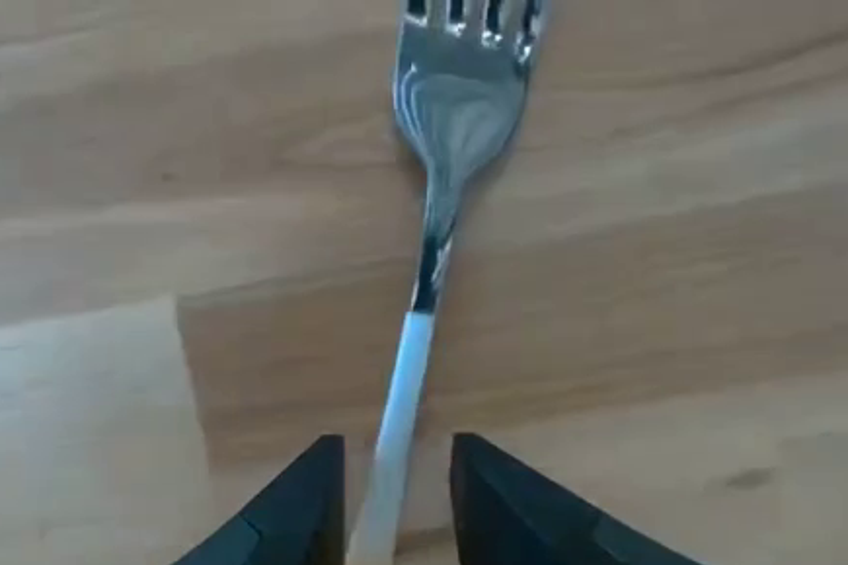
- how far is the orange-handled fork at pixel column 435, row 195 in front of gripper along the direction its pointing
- 1.5 centimeters
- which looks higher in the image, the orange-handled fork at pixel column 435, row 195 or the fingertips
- the orange-handled fork at pixel column 435, row 195
